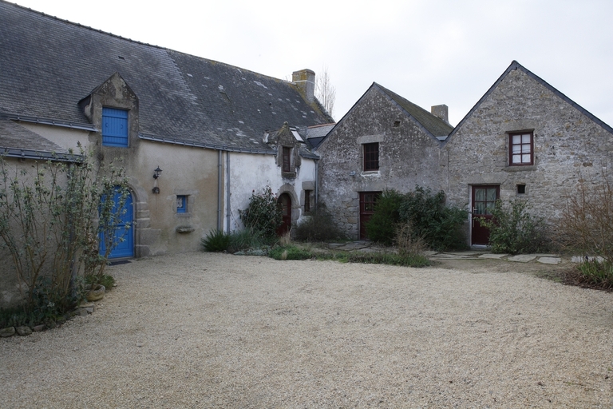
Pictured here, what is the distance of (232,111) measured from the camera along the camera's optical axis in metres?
14.6

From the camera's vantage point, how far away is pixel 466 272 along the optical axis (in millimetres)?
8594

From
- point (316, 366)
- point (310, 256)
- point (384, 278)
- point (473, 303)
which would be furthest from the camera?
point (310, 256)

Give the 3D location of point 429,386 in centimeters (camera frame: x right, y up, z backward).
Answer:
(101, -148, -354)

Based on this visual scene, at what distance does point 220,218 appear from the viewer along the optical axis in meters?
12.4

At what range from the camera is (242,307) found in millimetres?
6047

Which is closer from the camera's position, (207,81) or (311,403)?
(311,403)

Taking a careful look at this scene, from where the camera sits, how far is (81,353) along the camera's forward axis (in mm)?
4387

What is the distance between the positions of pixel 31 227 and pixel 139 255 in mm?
5433

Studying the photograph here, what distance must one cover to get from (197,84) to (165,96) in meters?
2.06

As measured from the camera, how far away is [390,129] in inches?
554

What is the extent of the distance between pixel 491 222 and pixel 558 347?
787 cm

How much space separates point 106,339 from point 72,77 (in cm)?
842

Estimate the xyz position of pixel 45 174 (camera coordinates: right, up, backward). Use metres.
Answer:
(-3.43, 0.39, -5.69)

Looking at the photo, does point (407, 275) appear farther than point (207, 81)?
No

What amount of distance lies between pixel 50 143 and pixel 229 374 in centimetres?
486

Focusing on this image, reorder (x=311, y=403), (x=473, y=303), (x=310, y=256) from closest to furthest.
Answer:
(x=311, y=403)
(x=473, y=303)
(x=310, y=256)

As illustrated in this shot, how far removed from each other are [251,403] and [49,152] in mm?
4371

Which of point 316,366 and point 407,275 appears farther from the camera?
point 407,275

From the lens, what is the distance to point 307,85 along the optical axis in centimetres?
2016

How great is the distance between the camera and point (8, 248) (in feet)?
17.5

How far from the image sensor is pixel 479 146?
12453 millimetres

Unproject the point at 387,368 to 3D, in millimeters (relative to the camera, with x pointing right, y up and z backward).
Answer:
(729, -1476, -3896)
